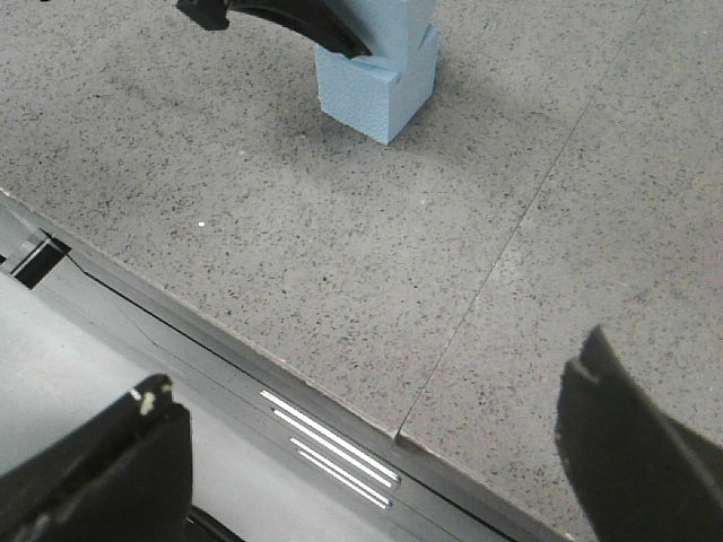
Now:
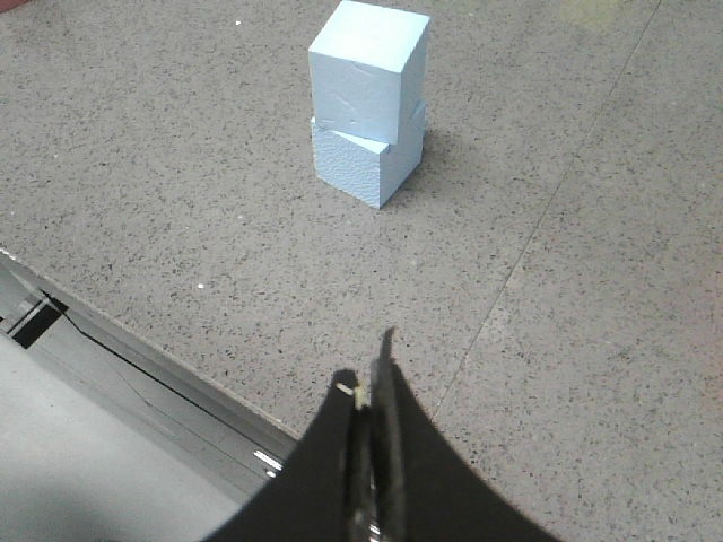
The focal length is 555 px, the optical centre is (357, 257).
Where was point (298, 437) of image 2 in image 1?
[303, 377]
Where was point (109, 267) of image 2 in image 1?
[106, 203]
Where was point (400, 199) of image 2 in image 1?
[410, 134]
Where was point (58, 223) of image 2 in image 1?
[52, 157]
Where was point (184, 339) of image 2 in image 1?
[185, 278]
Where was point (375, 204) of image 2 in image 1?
[383, 140]
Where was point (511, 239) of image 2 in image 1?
[526, 177]
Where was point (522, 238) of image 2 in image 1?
[538, 176]
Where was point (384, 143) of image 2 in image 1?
[393, 72]
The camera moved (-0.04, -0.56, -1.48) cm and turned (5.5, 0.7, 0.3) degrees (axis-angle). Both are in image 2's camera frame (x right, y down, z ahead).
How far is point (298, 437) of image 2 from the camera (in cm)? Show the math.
Match in image 1: (303, 377)
Lens distortion: small
Corrected for the turn = (303, 377) rotated by (-5.5, -0.7, -0.3) degrees = (295, 435)
Shift in x = 295 - 298 = -3 px, too small to triangulate
Depth ≈ 32.3 cm
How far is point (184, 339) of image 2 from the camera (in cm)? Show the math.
Match in image 1: (185, 278)
Lens distortion: small
Corrected for the turn = (185, 278) rotated by (-5.5, -0.7, -0.3) degrees = (176, 333)
Shift in x = 176 - 184 = -8 px, too small to triangulate
Depth ≈ 35.9 cm
